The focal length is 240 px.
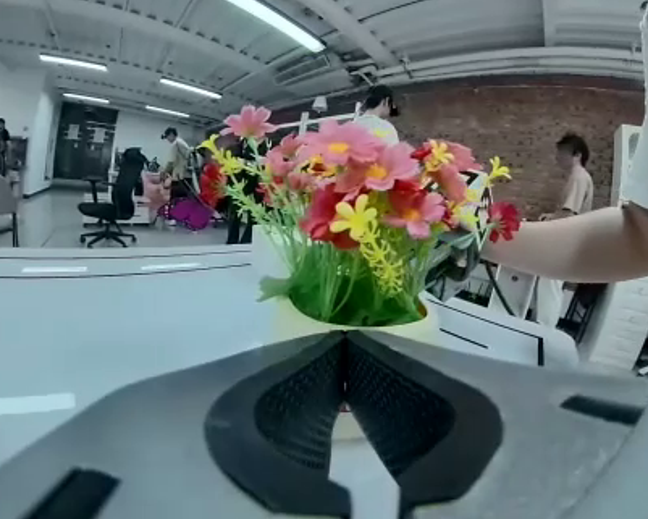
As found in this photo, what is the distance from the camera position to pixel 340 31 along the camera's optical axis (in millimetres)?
1962

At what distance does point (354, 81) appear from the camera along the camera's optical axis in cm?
297.0

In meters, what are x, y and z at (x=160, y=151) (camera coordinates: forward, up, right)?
(4.786, 2.362, -3.879)

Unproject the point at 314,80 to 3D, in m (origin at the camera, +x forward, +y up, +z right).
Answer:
(3.105, 2.725, -0.188)

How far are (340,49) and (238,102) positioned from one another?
3218 mm

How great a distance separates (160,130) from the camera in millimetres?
4610

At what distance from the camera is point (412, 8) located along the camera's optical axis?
1.57 meters

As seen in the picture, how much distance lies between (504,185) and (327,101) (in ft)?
10.20

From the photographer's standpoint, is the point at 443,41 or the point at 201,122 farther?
the point at 201,122

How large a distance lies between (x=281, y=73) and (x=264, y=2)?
1.89 m

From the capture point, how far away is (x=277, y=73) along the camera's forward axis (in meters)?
3.29

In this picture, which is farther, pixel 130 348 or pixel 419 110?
pixel 419 110

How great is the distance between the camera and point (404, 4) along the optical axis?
5.014 ft

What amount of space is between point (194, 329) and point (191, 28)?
416.5 cm

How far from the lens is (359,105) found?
2517 millimetres

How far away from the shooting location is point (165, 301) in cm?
28.0

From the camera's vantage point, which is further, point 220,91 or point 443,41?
point 220,91
